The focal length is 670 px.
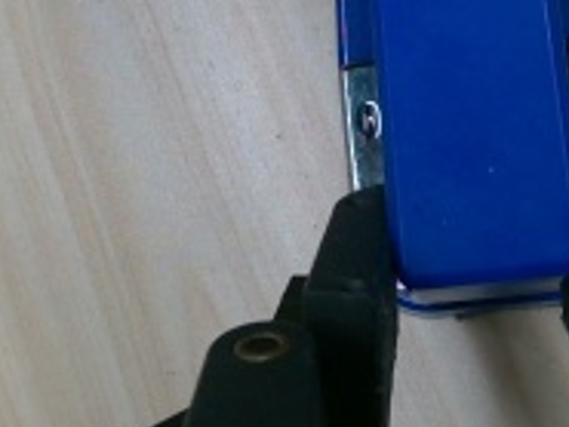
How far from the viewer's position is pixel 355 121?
0.13 m

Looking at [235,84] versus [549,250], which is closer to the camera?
[549,250]

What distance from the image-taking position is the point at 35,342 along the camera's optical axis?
0.17 m

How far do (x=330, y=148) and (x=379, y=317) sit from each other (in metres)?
0.08

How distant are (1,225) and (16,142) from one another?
0.02 m

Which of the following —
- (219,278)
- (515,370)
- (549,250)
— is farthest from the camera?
(219,278)

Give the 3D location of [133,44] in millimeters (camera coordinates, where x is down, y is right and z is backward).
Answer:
(-39, -33, -163)

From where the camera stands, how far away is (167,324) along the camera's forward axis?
15.6 centimetres

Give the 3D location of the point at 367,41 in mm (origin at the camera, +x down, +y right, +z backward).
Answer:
(-33, 16, -128)

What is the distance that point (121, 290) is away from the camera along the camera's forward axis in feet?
0.53

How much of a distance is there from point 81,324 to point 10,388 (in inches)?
0.89

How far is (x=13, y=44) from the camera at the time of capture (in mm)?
173

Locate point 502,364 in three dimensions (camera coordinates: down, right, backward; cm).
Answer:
(3.1, 4.4, -13.0)

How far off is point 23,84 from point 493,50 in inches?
4.95

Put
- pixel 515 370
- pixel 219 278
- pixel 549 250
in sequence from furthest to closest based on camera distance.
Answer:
pixel 219 278 → pixel 515 370 → pixel 549 250

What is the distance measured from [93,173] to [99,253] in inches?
0.72

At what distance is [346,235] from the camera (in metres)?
0.08

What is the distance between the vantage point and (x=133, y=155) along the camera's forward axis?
6.34 inches

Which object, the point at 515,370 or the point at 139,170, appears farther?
the point at 139,170

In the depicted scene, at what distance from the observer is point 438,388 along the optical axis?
0.13 meters

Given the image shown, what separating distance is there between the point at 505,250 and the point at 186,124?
0.10 m

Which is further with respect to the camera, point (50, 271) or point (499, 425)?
point (50, 271)

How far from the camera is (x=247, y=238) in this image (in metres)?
0.15
